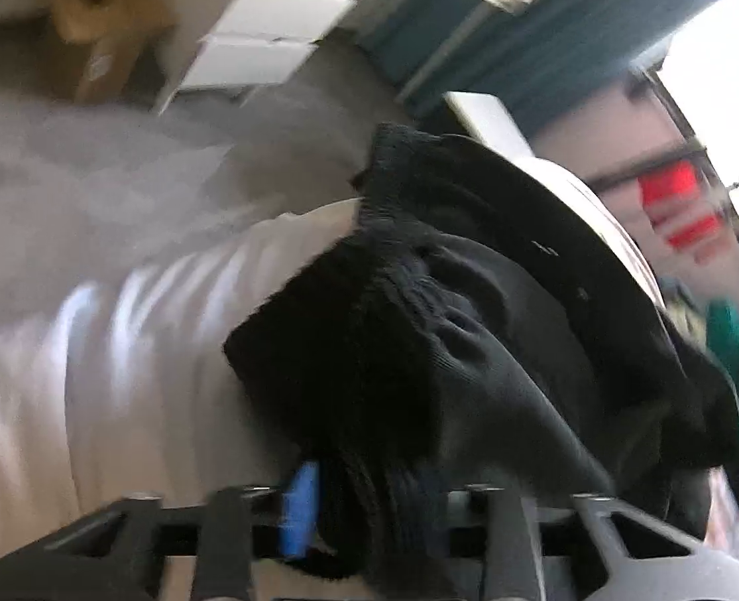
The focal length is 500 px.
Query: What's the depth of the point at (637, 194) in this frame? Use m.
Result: 1.438
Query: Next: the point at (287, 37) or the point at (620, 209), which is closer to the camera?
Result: point at (287, 37)
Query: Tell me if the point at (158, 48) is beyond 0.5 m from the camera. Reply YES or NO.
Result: YES.
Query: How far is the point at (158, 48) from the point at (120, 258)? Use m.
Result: 0.588
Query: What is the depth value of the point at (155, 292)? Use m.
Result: 0.276
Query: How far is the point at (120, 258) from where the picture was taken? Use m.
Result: 0.945
